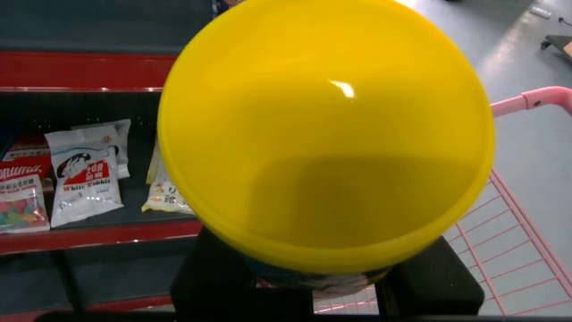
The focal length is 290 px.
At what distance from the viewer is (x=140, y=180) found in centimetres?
65.8

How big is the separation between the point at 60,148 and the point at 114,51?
464 millimetres

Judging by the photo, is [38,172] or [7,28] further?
[38,172]

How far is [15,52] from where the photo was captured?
0.924 feet

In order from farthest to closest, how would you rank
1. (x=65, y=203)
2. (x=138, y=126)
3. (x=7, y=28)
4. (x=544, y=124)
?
1. (x=544, y=124)
2. (x=138, y=126)
3. (x=65, y=203)
4. (x=7, y=28)

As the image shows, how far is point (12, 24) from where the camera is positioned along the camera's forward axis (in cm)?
30.5

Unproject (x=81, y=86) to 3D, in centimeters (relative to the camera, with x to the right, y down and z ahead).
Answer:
(-22.1, -8.1, 30.6)

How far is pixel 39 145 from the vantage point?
0.663 metres

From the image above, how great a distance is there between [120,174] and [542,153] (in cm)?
219.2

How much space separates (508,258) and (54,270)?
5.851 feet

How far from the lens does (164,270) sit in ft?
2.917

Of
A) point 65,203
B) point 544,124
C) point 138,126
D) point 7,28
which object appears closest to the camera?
point 7,28

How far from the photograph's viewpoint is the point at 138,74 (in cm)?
31.4

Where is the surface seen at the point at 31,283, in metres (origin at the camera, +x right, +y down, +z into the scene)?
(-0.757, 0.355, 0.843)

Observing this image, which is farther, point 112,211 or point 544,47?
point 544,47

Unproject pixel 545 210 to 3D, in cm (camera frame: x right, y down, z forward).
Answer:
(132.9, 25.2, 151.0)

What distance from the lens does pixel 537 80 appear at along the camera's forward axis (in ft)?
7.222

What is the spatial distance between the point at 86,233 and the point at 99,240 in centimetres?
3.0

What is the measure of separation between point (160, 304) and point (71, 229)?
442mm

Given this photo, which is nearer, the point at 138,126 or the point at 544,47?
the point at 138,126

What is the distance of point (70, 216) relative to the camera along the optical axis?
1.924 feet

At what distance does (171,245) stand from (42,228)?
39.9 centimetres

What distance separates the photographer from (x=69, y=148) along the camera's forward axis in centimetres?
63.1
